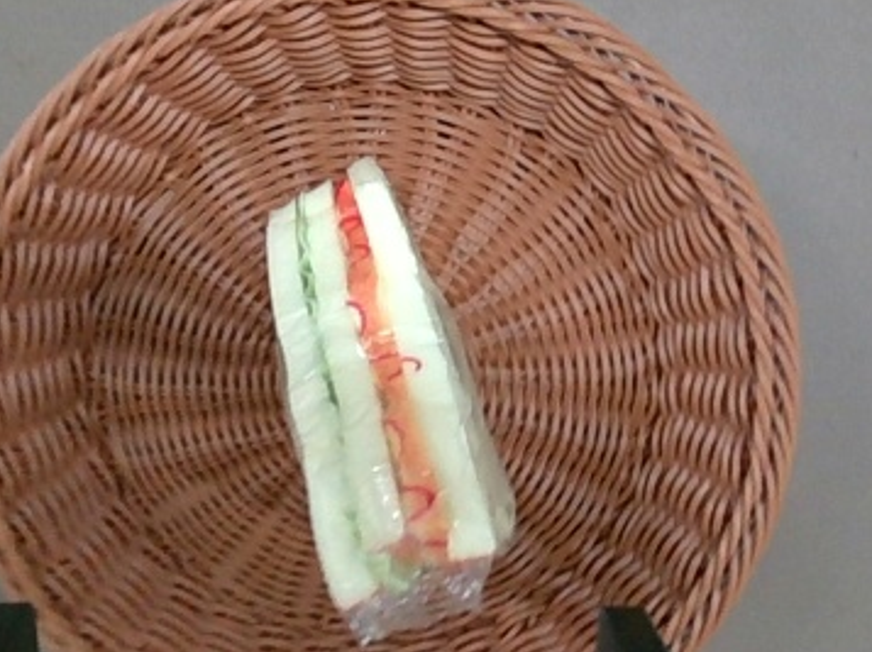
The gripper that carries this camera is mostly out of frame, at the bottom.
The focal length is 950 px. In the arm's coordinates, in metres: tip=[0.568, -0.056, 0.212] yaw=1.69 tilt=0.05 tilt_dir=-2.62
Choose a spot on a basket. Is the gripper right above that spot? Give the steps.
Basket: pixel (592, 225)
Spot straight below the gripper: (356, 462)
Gap right in the image ≈ 0.083 m
Gap up in the image ≈ 0.063 m
Image right, in the arm's axes = (cos(yaw), sin(yaw)) = (cos(1.69), sin(1.69)) = (-0.119, 0.993)
Image up, in the arm's axes = (-sin(yaw), cos(yaw)) = (-0.993, -0.119)
Move = gap right × image right + gap up × image up = 0.083 × (-0.119, 0.993) + 0.063 × (-0.993, -0.119) = (-0.072, 0.075) m
Target = tip + move = (0.568, -0.056) + (-0.072, 0.075) = (0.496, 0.019) m
Length of the move = √((-0.072)² + 0.075²) = 0.104 m
Lined up (within 0.02 m)? 0.104 ≥ 0.02, so no
